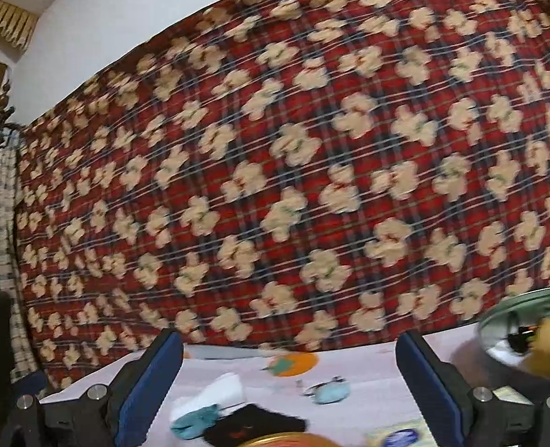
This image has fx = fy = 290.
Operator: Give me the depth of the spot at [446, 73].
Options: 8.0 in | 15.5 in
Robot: 15.5 in
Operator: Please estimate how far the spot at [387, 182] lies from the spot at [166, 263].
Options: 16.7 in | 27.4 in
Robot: 16.7 in
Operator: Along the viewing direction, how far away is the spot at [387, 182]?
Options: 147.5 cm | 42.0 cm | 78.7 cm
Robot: 42.0 cm
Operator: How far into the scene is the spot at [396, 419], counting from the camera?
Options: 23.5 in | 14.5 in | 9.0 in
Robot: 9.0 in
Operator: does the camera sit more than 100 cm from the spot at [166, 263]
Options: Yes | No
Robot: No
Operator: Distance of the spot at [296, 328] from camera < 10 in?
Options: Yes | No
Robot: No
